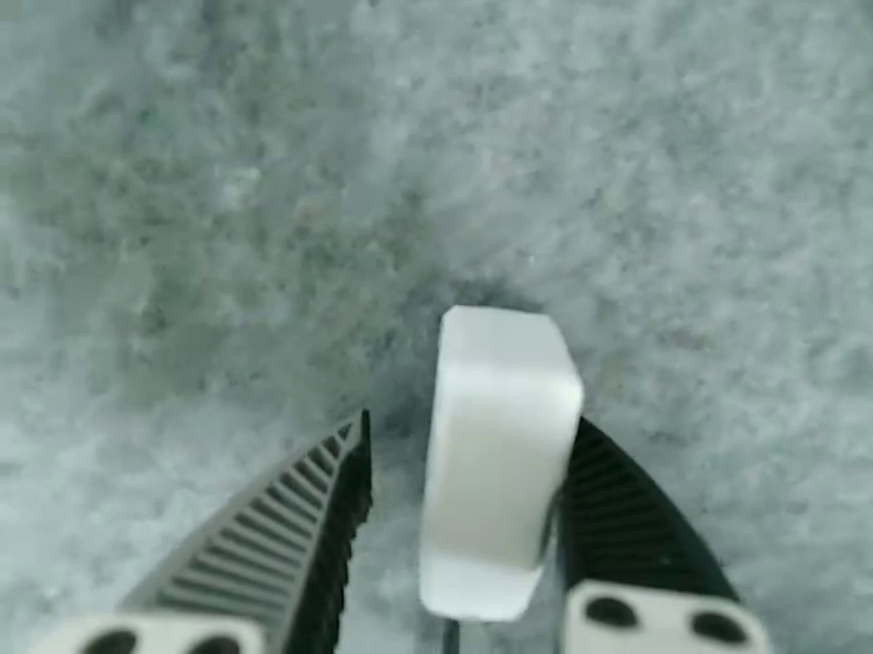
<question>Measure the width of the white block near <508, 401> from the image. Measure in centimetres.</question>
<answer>2.2 centimetres</answer>
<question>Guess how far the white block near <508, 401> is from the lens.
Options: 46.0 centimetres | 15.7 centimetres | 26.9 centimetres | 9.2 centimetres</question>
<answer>9.2 centimetres</answer>
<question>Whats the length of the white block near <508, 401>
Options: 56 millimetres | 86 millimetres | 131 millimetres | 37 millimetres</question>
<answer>56 millimetres</answer>
